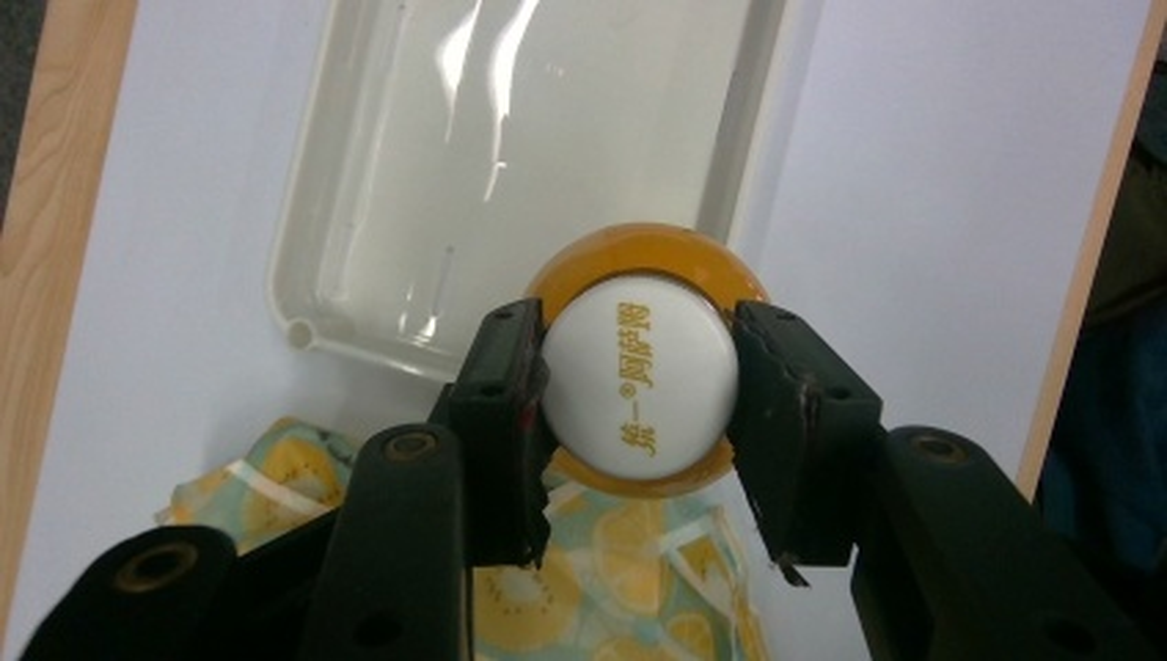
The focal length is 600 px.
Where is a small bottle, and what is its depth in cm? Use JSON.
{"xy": [642, 287], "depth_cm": 9.2}
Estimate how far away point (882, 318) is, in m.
0.287
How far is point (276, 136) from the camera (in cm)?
31.8
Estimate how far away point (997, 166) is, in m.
0.280
